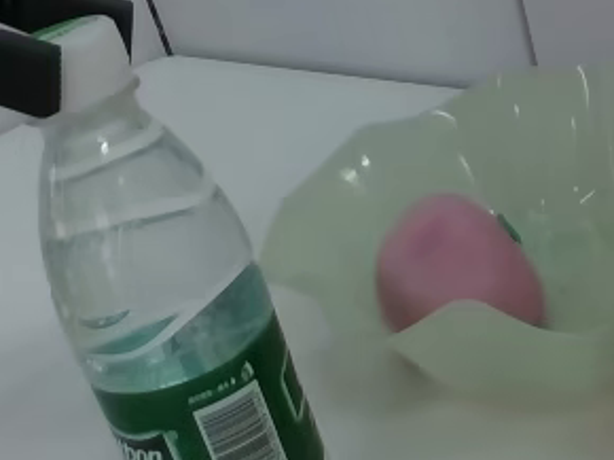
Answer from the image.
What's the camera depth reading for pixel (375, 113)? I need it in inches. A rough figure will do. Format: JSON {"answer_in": 30}
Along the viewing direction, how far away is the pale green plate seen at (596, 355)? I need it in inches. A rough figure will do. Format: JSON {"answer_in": 15}
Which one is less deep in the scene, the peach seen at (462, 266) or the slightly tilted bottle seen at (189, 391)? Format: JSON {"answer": "slightly tilted bottle"}
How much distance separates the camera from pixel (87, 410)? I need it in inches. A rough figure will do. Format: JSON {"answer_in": 21}
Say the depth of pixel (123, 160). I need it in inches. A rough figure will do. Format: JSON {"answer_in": 14}
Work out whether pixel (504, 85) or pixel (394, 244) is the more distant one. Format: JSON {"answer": "pixel (504, 85)"}
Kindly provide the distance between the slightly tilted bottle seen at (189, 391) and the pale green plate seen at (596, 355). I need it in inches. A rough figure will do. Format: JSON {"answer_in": 5}
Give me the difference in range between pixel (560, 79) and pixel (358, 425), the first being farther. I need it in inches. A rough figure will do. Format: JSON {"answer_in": 3}
